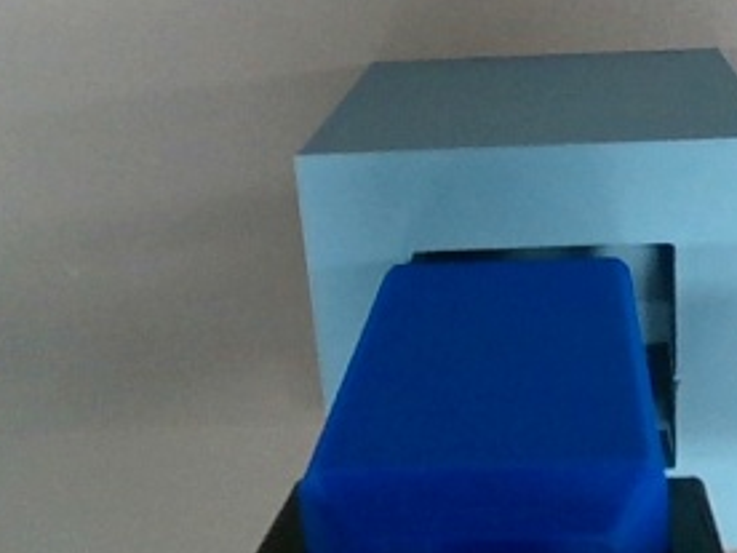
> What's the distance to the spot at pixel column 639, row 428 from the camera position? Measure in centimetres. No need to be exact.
14 centimetres
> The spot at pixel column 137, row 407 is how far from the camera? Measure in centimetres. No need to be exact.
32 centimetres
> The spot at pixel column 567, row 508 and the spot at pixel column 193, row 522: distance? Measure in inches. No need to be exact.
9 inches
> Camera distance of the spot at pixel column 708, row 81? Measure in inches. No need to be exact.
9 inches
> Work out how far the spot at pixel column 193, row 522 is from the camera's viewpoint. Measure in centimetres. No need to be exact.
33 centimetres
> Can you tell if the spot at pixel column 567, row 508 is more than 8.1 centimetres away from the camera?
Yes
